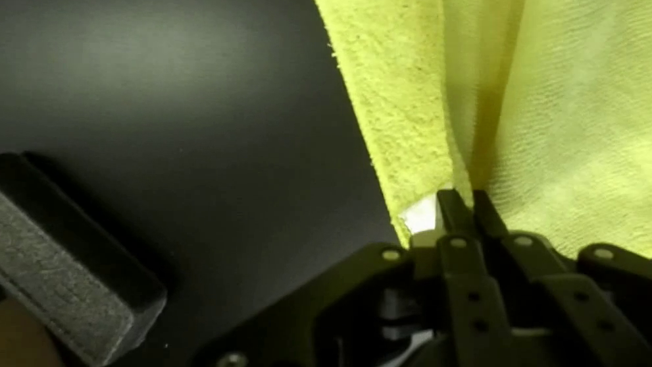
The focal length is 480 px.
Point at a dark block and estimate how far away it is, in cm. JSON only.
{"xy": [51, 257], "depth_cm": 26.2}
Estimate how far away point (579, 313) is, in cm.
9.2
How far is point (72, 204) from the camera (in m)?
0.281
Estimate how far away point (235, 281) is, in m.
0.267
